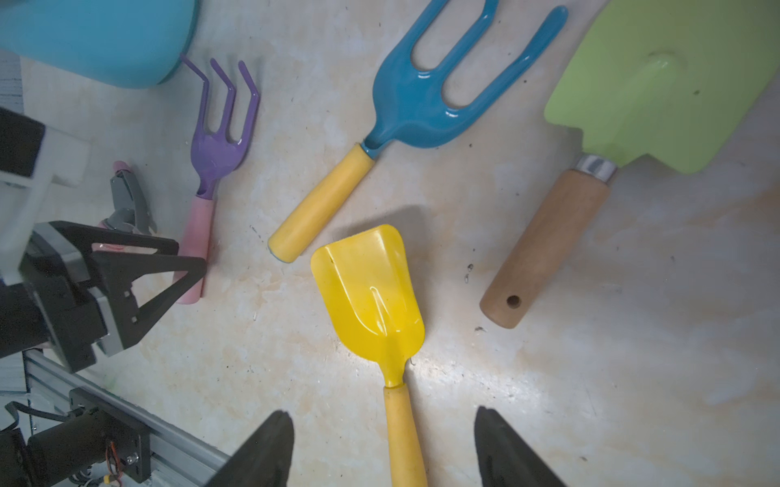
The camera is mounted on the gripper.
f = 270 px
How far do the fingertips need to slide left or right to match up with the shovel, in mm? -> left by 10 millimetres
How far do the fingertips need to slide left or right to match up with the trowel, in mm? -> right by 120 millimetres
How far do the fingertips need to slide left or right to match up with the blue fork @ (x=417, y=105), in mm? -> right by 19 millimetres
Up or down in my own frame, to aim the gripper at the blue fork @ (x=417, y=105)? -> up
